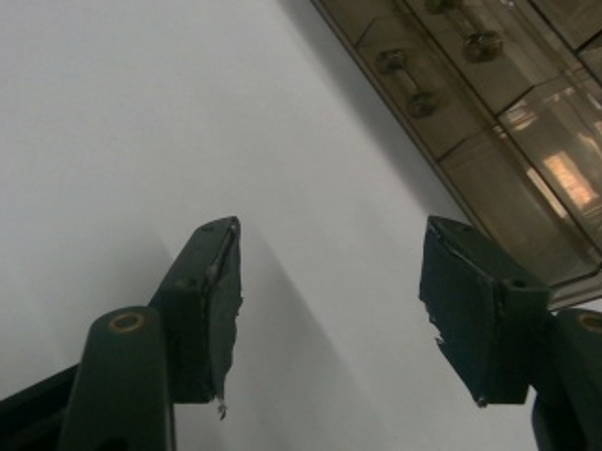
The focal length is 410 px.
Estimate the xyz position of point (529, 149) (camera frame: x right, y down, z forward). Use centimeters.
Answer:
(9.0, -3.0, 16.2)

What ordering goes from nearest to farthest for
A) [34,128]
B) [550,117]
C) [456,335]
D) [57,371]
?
[456,335], [57,371], [34,128], [550,117]

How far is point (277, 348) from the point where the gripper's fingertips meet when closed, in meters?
0.043

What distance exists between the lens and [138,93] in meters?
0.150

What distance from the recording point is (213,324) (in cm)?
7.4

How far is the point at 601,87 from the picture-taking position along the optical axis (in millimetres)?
139

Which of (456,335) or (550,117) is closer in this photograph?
(456,335)

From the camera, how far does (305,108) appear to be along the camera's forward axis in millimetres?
181

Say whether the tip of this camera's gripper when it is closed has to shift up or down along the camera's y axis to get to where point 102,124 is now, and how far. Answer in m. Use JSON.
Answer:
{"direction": "up", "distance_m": 0.041}

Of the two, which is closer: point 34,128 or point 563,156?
point 34,128

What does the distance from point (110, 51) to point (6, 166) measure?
2.33 inches

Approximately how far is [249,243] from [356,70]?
0.113 m

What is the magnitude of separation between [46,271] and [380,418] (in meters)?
0.116

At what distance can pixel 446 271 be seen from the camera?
8.8 centimetres

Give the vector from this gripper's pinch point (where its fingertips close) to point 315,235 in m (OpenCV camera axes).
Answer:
(-0.002, -0.002, 0.044)

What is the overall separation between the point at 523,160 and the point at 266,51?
12.0 centimetres

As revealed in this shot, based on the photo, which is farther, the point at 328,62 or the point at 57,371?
the point at 328,62

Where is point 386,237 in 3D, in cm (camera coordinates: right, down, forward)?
(3.5, 0.5, 17.0)

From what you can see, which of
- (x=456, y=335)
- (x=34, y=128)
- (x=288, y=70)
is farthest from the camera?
(x=288, y=70)

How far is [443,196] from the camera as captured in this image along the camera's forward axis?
7.54 inches

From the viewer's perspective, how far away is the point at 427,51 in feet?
0.584

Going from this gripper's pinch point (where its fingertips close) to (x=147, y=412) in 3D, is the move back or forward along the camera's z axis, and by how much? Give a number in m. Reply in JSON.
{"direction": "back", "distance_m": 0.063}

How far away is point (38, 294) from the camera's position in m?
0.112

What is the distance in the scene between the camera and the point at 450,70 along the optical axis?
17.4 centimetres

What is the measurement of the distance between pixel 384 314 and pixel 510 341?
84mm

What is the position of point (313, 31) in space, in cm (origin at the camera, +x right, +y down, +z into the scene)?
(0.6, -9.8, 20.5)
